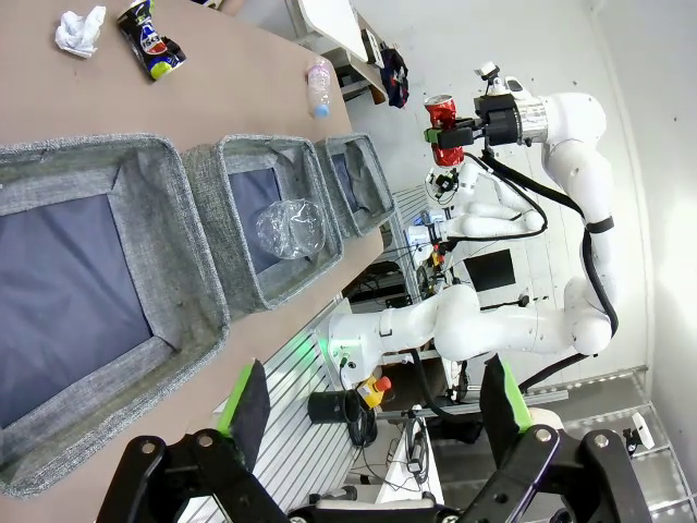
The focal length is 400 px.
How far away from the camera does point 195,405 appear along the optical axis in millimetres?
426

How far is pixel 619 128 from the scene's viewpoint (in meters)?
2.792

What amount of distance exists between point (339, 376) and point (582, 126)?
0.812 meters

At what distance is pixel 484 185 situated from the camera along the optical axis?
2092 millimetres

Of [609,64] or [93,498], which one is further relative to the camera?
[609,64]

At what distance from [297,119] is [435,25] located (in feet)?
10.288

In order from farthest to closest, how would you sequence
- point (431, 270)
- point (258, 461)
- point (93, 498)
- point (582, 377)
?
point (582, 377) > point (431, 270) > point (258, 461) > point (93, 498)

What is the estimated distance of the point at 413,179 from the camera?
3642mm

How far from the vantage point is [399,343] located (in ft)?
3.234

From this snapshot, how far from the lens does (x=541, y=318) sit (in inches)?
32.49

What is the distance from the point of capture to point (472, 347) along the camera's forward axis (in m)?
0.870

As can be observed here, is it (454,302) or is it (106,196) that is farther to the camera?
(454,302)

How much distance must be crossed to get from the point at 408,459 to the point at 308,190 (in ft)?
2.895

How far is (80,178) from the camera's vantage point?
1.045 ft

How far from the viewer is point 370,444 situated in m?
1.144

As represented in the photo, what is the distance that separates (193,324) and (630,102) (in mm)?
3680

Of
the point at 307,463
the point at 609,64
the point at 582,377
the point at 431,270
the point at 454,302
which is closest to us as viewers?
the point at 307,463

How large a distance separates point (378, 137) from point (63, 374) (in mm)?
3671

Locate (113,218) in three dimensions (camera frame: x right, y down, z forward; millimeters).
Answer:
(-249, -52, 359)

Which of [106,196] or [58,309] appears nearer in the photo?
[58,309]

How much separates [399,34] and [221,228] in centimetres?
360.3

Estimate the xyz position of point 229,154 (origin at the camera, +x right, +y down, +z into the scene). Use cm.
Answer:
(-17.6, -16.3, 53.1)

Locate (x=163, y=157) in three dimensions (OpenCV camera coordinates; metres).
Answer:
(-0.188, -0.110, 0.352)
